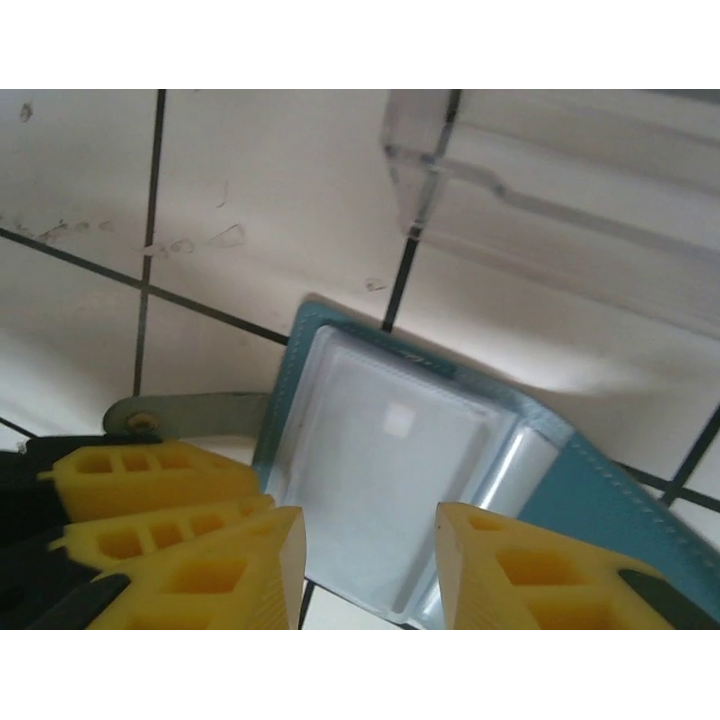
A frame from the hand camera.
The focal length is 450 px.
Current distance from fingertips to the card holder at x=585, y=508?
0.083 metres.
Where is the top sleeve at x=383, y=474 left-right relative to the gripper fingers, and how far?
0.006 metres to the right.
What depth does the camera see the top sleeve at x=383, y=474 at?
0.165 metres.
